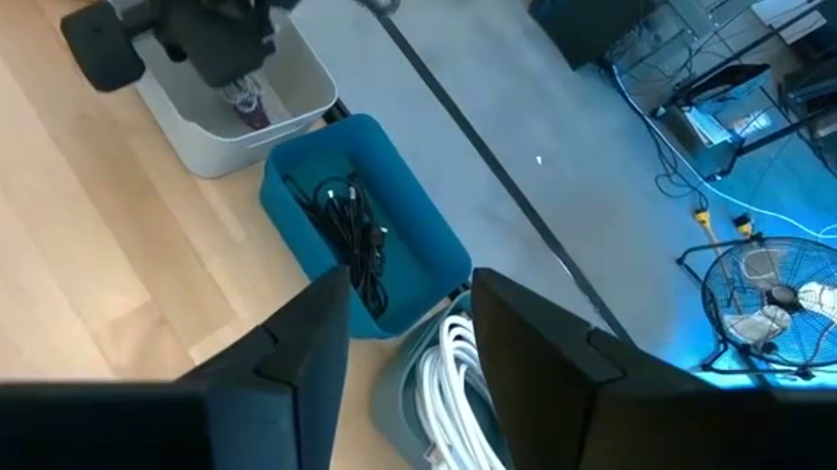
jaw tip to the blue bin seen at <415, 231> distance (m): 0.369
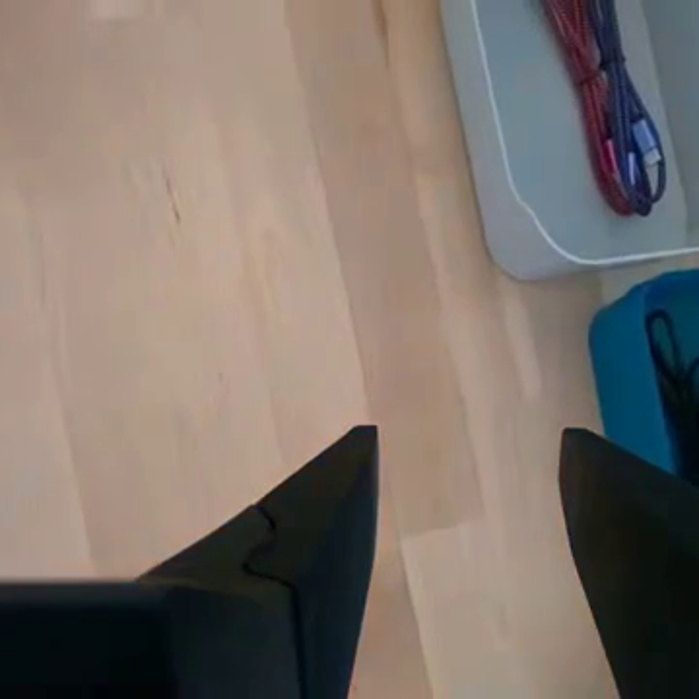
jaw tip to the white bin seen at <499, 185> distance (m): 0.212
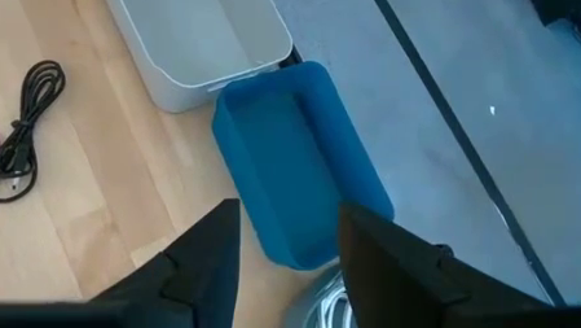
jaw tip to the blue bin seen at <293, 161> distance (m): 0.358
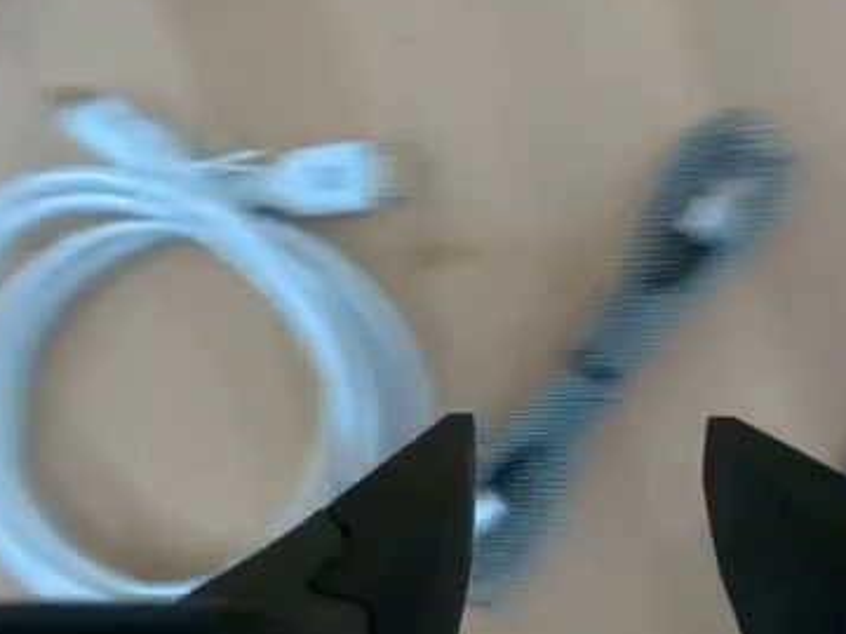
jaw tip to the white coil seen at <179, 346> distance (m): 0.170
